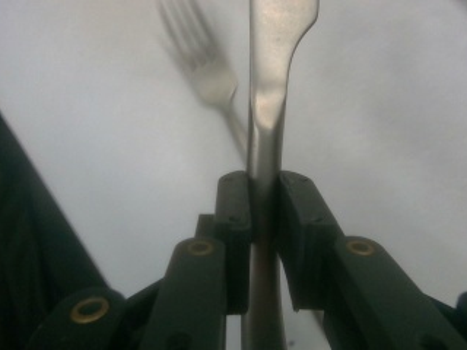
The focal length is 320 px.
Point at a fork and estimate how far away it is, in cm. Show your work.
Position in the image: (197, 54)
Edges: (193, 87), (229, 68)
Apparent size = sqrt((229 - 193)**2 + (87 - 68)**2) = 41 px
True size ~ 2.3 cm
Distance from the camera = focal length * true size / apparent size = 320 * 2.3 / 41 = 18.0 cm
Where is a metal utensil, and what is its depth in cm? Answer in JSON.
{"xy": [283, 18], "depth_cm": 8.3}
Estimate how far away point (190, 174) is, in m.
0.17
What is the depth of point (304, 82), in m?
0.17
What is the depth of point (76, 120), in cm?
18.4
